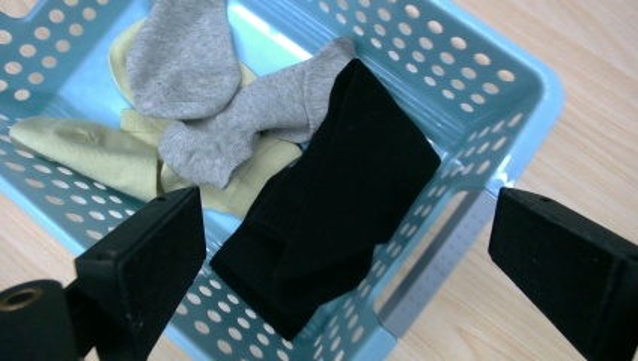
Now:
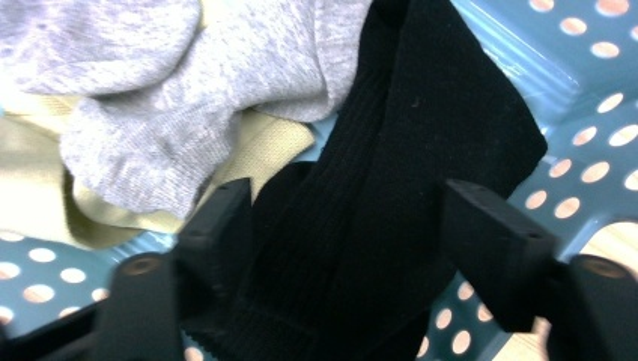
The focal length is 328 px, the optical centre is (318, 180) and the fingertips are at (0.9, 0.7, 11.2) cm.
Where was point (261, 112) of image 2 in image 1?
[270, 136]
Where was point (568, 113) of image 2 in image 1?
[458, 145]
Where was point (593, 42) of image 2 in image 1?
[460, 103]
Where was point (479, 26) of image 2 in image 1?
[402, 91]
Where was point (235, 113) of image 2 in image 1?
[256, 132]
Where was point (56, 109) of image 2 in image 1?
[150, 129]
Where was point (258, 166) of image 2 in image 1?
[267, 167]
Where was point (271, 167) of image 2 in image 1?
[275, 168]
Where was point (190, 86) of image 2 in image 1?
[231, 117]
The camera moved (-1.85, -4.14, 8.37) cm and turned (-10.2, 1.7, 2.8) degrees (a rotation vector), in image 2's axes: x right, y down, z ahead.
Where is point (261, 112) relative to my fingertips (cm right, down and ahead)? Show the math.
Match in image 1: (270, 136)
Lens distortion: small
With the camera's turn undone = (270, 136) rotated by (10.2, -1.7, -2.8) degrees = (254, 77)
Parallax in y = 77 - 112 = -35 px
Pixels from centre = 77 - 180 = -103 px
Depth = (focal length · move down - pixels from centre · move ahead) / parallax = (328 · (-4.14) - (-103) · 8.37) / (-35) = (-1357.92 - (-862.11)) / (-35) = -495.81 / (-35) = 14.2 cm
Right of the camera = (x - centre x) · depth / focal length = (261 - 318) · 14.2 / 328 = -2.5 cm
Down from the camera = (y - centre y) · depth / focal length = (112 - 180) · 14.2 / 328 = -2.9 cm
From the fingertips = (right, down, depth) - fingertips = (-2.5, -2.9, 14.2) - (0.9, 0.7, 11.2) = (-3.4, -3.6, 3.0) cm
If I closed now, would that point be between the fingertips? no
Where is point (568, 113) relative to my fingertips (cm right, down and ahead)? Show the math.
Match in image 1: (458, 145)
Lens distortion: small
With the camera's turn undone = (458, 145) rotated by (10.2, -1.7, -2.8) degrees = (448, 78)
Parallax in x = 448 - 568 = -120 px
Pixels from centre = 448 - 318 = 130 px
Depth = (focal length · move right - pixels from centre · move ahead) / parallax = (328 · (-1.85) - 130 · 8.37) / (-120) = (-606.8 - 1088.1) / (-120) = -1694.9 / (-120) = 14.1 cm
Right of the camera = (x - centre x) · depth / focal length = (568 - 318) · 14.1 / 328 = 10.7 cm
Down from the camera = (y - centre y) · depth / focal length = (113 - 180) · 14.1 / 328 = -2.9 cm
From the fingertips = (right, down, depth) - fingertips = (10.7, -2.9, 14.1) - (0.9, 0.7, 11.2) = (9.8, -3.6, 2.9) cm
If I closed now, would that point be between the fingertips? no
